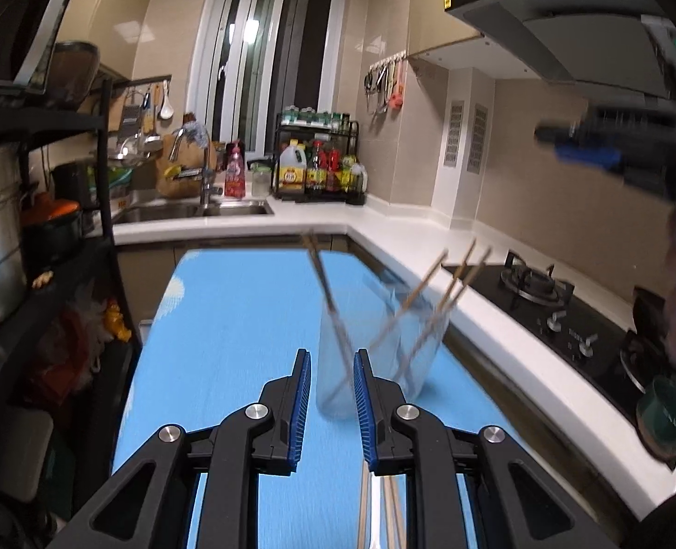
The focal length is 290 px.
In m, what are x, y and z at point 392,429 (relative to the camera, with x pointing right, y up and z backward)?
(0.016, -0.045, -0.074)

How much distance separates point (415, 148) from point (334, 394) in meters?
1.060

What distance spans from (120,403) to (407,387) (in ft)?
2.626

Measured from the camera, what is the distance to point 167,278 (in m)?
0.836

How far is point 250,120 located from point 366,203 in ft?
2.527

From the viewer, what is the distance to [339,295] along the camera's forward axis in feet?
1.000

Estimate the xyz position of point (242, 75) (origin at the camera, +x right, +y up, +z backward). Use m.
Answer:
(-0.502, 1.068, -1.188)

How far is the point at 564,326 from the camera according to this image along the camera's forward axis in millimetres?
467

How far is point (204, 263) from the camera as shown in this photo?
0.672 meters

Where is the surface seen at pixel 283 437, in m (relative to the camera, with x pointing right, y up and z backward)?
(-0.015, -0.046, -0.070)

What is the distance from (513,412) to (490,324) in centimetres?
16.6

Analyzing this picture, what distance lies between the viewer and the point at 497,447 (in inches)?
2.29

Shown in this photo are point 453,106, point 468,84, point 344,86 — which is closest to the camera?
point 468,84

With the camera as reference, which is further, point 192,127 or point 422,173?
point 422,173

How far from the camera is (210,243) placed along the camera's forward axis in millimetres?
846

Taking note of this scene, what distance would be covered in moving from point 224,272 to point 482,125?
111.6cm

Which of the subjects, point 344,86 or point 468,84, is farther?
point 344,86

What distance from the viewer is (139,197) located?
113.6 centimetres

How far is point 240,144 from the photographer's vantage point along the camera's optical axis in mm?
1248

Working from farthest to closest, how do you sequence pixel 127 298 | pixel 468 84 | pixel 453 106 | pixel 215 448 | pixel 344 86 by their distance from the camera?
pixel 344 86
pixel 453 106
pixel 468 84
pixel 127 298
pixel 215 448

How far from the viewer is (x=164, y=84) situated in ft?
3.152

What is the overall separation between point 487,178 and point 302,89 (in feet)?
3.449
